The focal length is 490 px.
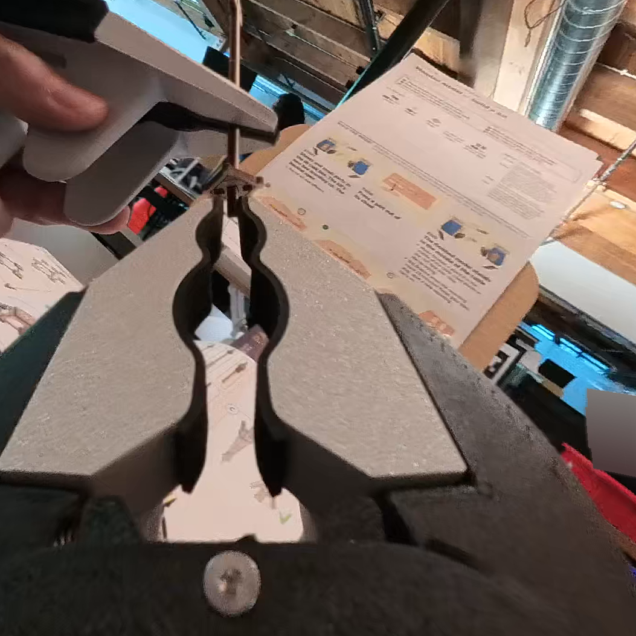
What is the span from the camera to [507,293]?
53.6cm

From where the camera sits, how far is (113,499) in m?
0.06

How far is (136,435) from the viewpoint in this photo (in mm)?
68

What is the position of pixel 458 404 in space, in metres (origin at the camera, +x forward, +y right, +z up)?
(0.081, 0.019, -0.012)

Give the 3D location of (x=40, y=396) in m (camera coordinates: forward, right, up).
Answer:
(0.070, -0.043, -0.012)

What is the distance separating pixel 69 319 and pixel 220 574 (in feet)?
0.17

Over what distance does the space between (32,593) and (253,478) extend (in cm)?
26.8

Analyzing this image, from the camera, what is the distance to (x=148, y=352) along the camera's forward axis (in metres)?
0.08

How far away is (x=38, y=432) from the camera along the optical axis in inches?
2.57

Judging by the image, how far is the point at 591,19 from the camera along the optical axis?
254.5cm

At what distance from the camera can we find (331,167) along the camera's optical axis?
574 millimetres

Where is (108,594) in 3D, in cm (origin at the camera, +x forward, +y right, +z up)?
(5.0, -2.2, -2.7)

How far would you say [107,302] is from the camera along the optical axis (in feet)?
0.28

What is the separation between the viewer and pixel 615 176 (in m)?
5.11
